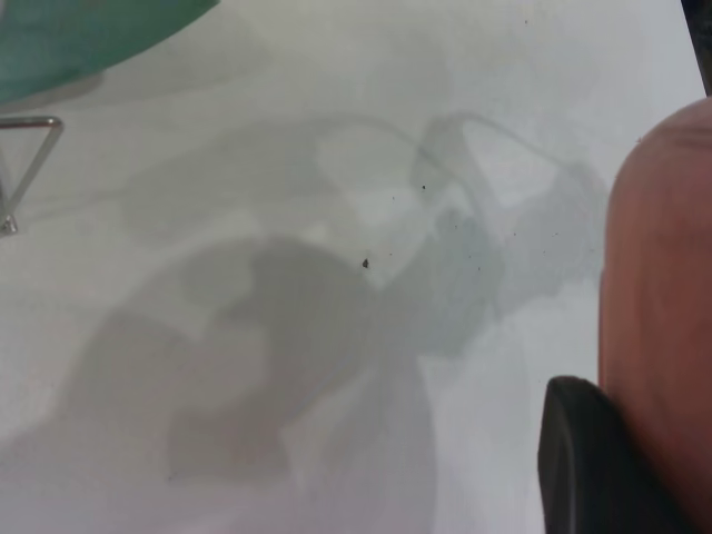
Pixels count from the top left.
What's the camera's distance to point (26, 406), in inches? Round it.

The camera is 9 in from point (26, 406).

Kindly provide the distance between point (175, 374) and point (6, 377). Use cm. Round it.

6 cm

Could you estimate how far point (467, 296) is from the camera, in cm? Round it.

About 39 cm.

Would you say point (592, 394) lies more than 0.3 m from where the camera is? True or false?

false

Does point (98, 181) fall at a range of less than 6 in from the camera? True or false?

false

